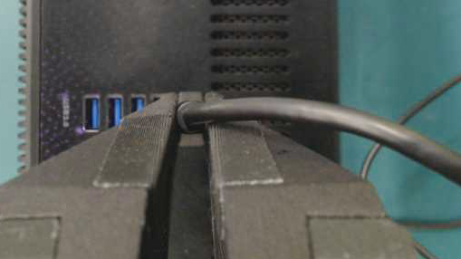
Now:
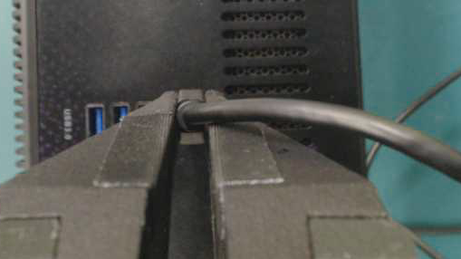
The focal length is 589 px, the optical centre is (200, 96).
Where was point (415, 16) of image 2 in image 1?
[412, 19]
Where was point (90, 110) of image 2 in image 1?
[86, 100]
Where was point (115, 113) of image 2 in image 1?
[109, 104]
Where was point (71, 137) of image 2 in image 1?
[68, 124]
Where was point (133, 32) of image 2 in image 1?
[128, 30]
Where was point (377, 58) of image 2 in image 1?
[373, 58]
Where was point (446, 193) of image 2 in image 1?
[435, 191]
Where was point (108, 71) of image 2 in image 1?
[104, 65]
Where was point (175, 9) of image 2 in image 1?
[167, 10]
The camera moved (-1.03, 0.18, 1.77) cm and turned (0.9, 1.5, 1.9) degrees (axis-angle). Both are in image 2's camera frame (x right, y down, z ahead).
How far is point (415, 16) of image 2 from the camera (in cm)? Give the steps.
Same point in image 1: (412, 19)
Lens distortion: small
Without the rotation = (412, 19) rotated by (-0.9, -1.5, -1.9) degrees = (392, 22)
Shift in x = 392 - 415 = -23 px
Pixels from centre = 392 - 200 = 192 px
Depth = (focal length * move right - pixels from centre * move ahead) / shift = (589 * (-1.03) - 192 * 1.77) / (-23) = (-606.67 - 339.84) / (-23) = -946.51 / (-23) = 41.2 cm
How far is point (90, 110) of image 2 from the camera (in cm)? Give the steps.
Same point in image 1: (86, 100)
Lens distortion: small
Without the rotation = (86, 100) rotated by (-0.9, -1.5, -1.9) degrees = (70, 113)
Shift in x = 70 - 90 = -20 px
Pixels from centre = 70 - 200 = -130 px
Depth = (focal length * move right - pixels from centre * move ahead) / shift = (589 * (-1.03) - (-130) * 1.77) / (-20) = (-606.67 - (-230.1)) / (-20) = -376.57 / (-20) = 18.8 cm
